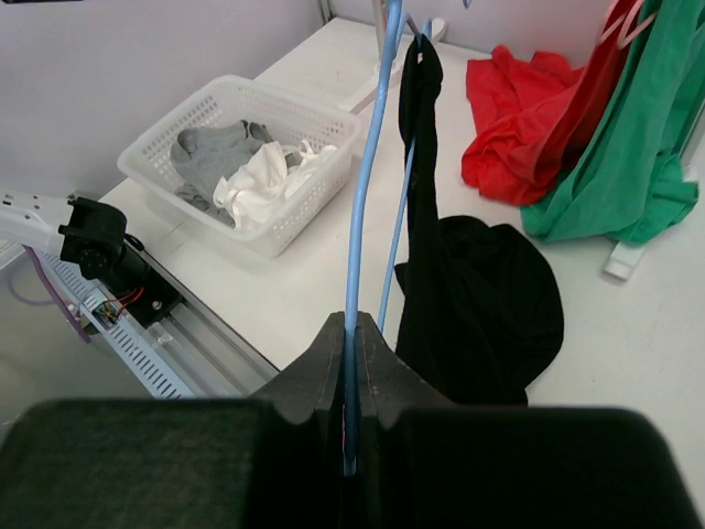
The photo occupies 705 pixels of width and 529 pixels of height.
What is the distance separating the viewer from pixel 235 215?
0.63m

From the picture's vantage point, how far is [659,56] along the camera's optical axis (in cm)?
34.5

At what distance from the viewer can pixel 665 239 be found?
547 mm

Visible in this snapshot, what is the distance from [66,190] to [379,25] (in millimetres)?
663

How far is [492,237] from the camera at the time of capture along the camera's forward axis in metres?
0.56

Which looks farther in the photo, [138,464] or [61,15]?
[61,15]

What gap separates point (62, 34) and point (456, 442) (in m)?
0.93

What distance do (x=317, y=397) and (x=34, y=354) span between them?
2.444ft

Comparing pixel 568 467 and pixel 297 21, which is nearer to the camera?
pixel 568 467

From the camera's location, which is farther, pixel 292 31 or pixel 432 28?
pixel 292 31

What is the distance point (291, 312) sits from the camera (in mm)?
592

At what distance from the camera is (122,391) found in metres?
0.57

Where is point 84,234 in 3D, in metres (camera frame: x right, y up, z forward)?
(-0.341, 0.045, 0.540)

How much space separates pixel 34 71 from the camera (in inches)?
27.54

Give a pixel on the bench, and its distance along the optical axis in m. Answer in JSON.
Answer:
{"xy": [643, 358], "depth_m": 0.472}

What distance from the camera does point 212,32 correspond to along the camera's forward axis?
0.89 m

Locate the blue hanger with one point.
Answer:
(360, 200)

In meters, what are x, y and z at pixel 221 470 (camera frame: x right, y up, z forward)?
(-0.010, -0.014, 0.031)

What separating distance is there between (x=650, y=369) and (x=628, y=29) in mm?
343

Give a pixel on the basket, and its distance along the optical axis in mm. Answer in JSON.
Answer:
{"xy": [296, 226], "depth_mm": 632}
